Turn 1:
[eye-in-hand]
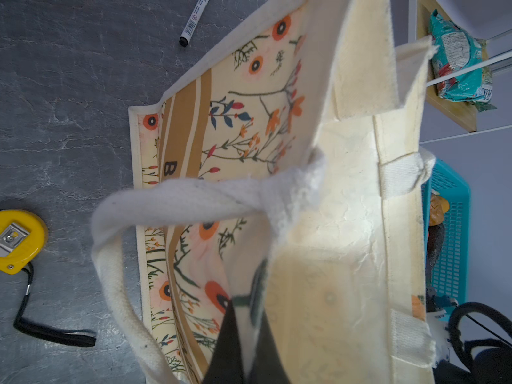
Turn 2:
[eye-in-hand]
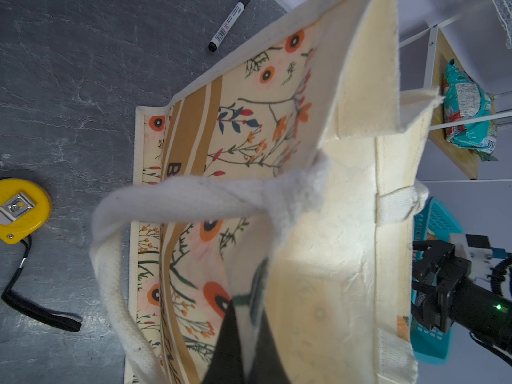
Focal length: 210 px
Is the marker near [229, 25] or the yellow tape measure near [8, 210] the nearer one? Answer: The yellow tape measure
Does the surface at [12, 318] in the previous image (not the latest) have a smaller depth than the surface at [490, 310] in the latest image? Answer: Yep
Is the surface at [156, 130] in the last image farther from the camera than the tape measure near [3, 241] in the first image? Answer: Yep
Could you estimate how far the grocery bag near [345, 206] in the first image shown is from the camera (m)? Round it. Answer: 0.24 metres
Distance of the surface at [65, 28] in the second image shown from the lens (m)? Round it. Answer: 0.24 metres
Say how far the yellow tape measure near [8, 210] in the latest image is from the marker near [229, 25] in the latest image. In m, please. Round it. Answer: 0.38 metres
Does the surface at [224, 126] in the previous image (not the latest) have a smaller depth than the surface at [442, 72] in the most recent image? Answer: Yep
